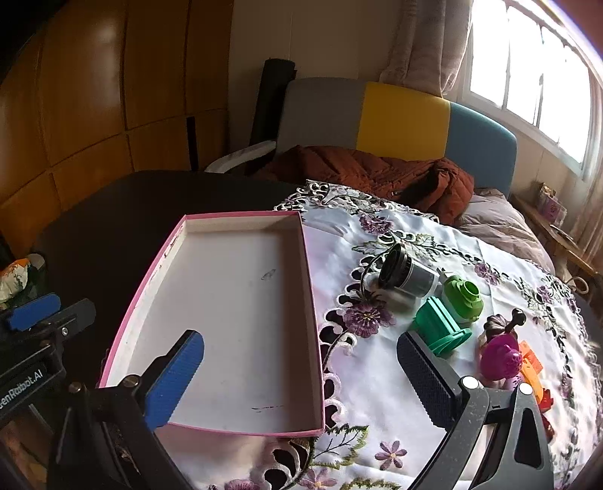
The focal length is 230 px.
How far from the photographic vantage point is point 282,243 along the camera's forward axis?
0.330 meters

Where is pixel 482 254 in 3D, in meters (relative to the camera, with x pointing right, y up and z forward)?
(0.372, 0.018, 0.364)

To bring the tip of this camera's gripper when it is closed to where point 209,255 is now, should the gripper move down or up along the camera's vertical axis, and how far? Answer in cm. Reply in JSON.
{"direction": "up", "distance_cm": 4.7}

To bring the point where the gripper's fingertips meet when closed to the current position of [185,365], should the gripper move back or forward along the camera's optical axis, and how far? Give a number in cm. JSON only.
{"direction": "back", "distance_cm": 4.3}

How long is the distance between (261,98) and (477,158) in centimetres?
107.7

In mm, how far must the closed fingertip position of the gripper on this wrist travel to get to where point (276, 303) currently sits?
120

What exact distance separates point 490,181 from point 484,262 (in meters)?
0.687

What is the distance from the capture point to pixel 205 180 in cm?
54.5

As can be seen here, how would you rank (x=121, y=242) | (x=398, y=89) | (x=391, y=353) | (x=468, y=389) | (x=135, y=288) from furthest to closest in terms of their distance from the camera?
(x=398, y=89)
(x=121, y=242)
(x=135, y=288)
(x=391, y=353)
(x=468, y=389)

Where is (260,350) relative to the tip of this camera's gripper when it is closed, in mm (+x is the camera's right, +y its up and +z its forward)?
(-38, -44, 72)

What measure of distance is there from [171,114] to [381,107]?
38.82 inches

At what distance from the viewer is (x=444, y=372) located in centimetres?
6.8

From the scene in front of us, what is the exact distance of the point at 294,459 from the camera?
0.129 meters

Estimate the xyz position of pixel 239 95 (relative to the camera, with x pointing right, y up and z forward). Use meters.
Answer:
(-0.388, 1.072, 1.153)

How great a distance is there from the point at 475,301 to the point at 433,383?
0.227 metres

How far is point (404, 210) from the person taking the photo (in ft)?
1.531

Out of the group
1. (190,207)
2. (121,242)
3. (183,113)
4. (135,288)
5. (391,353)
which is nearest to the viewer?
(391,353)

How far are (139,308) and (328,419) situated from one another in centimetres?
21.8

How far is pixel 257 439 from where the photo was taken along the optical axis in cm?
14.0

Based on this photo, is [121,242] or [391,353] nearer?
[391,353]

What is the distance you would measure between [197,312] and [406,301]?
0.242 meters

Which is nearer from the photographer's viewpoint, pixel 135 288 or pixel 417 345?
pixel 417 345

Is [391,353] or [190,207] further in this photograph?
[190,207]

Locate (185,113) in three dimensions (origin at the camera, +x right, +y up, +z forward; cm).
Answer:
(-60.3, 79.2, 92.1)

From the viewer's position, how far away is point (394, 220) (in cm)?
41.2

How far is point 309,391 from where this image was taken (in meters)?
0.172

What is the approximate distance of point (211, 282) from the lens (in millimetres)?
266
